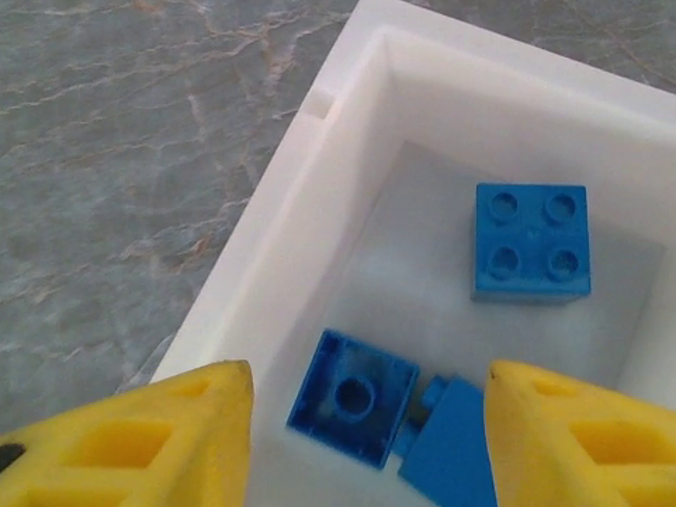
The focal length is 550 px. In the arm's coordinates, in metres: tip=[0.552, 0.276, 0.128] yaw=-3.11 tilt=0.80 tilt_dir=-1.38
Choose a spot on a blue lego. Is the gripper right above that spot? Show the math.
Blue lego: pixel (444, 465)
Where the gripper would land: (411, 381)
Offset right in the image: about 0.008 m
Offset up in the image: about -0.021 m
Image right, in the arm's axes = (cos(yaw), sin(yaw)) = (cos(-3.11), sin(-3.11)) = (-1.000, -0.032)
Image up, in the arm's axes = (-sin(yaw), cos(yaw)) = (0.032, -1.000)
Move = offset right * image right + offset up * image up = 0.008 * (-1.000, -0.032) + (-0.021) * (0.032, -1.000) = (-0.009, 0.021) m
Goal = tip + move = (0.552, 0.276) + (-0.009, 0.021) = (0.543, 0.297) m
Distance to move = sqrt((-0.009)^2 + 0.021^2) = 0.023 m
Lined up (within 0.02 m)? 0.023 >= 0.02, so no
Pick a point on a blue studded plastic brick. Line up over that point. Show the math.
Blue studded plastic brick: pixel (354, 395)
Where the gripper would land: (411, 381)
Offset right in the image: about -0.018 m
Offset up in the image: about -0.003 m
Image right, in the arm's axes = (cos(yaw), sin(yaw)) = (cos(-3.11), sin(-3.11)) = (-1.000, -0.032)
Image up, in the arm's axes = (-sin(yaw), cos(yaw)) = (0.032, -1.000)
Move = offset right * image right + offset up * image up = -0.018 * (-1.000, -0.032) + (-0.003) * (0.032, -1.000) = (0.018, 0.004) m
Goal = tip + move = (0.552, 0.276) + (0.018, 0.004) = (0.570, 0.280) m
Distance to move = sqrt(0.018^2 + 0.004^2) = 0.018 m
Lined up before the move (within 0.02 m)? 0.018 < 0.02, so yes
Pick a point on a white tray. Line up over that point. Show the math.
White tray: pixel (423, 107)
Where the gripper would land: (411, 381)
Offset right in the image: about 0.007 m
Offset up in the image: about 0.079 m
Image right, in the arm's axes = (cos(yaw), sin(yaw)) = (cos(-3.11), sin(-3.11)) = (-1.000, -0.032)
Image up, in the arm's axes = (-sin(yaw), cos(yaw)) = (0.032, -1.000)
Move = offset right * image right + offset up * image up = 0.007 * (-1.000, -0.032) + 0.079 * (0.032, -1.000) = (-0.004, -0.079) m
Goal = tip + move = (0.552, 0.276) + (-0.004, -0.079) = (0.548, 0.197) m
Distance to move = sqrt((-0.004)^2 + (-0.079)^2) = 0.079 m
Lined up before the move (within 0.02 m)? 0.079 >= 0.02, so no
